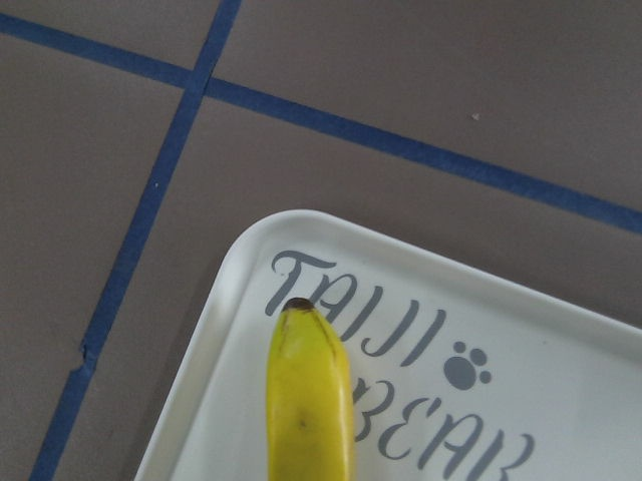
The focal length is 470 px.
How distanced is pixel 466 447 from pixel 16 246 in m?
0.217

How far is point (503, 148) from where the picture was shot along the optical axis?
209 mm

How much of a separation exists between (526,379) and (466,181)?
8.7cm

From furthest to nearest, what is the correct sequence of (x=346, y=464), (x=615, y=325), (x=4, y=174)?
(x=4, y=174) > (x=615, y=325) > (x=346, y=464)

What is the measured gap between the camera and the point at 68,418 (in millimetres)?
202

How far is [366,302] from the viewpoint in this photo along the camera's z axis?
20.1 cm

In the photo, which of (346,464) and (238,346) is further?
(238,346)

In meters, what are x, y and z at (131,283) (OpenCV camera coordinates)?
(-0.085, 0.018, 0.209)

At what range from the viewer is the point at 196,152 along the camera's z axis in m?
0.216

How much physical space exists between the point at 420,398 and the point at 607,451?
0.077 metres

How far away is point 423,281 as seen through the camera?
0.200m

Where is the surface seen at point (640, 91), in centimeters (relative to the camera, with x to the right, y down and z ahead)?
(14.4, -6.8, 20.9)

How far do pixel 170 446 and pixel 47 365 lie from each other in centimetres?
6.7

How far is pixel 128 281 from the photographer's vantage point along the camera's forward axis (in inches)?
8.23

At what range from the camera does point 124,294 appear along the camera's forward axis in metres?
0.208

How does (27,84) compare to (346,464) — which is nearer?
(346,464)

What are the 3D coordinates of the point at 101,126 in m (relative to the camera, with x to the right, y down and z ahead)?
(-0.104, -0.055, 0.220)

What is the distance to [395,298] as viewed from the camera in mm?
200

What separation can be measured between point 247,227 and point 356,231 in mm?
50

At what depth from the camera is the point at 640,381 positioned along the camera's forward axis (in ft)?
0.625

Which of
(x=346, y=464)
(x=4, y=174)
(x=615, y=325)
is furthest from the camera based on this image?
(x=4, y=174)

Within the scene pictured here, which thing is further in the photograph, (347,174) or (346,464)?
(347,174)

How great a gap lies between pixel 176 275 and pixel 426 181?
11.9cm
